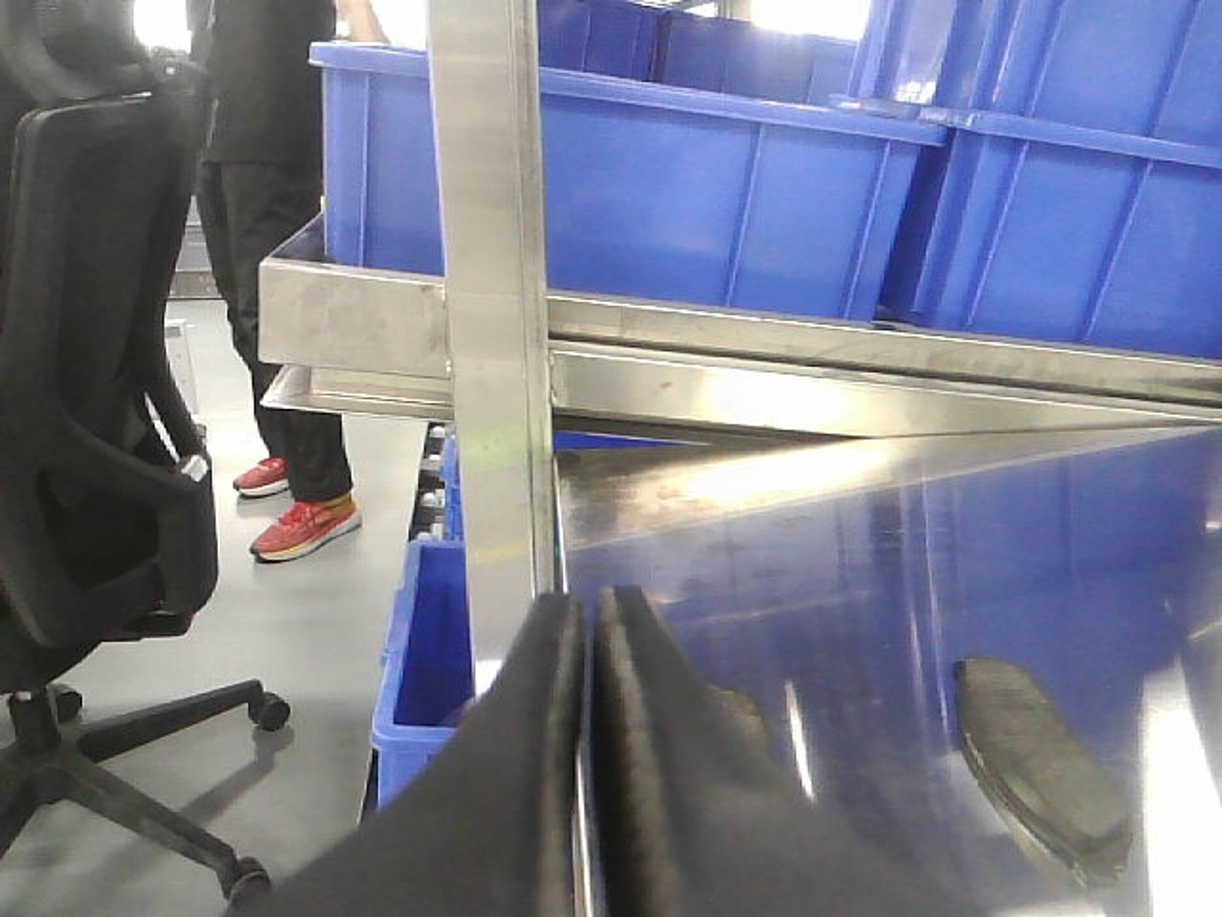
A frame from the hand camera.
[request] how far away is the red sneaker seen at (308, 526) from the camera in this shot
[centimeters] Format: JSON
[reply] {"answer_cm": 207.5}
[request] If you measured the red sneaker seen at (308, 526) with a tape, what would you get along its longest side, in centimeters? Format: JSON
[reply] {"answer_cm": 24.0}
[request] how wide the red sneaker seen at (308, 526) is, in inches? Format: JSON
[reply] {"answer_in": 4.2}
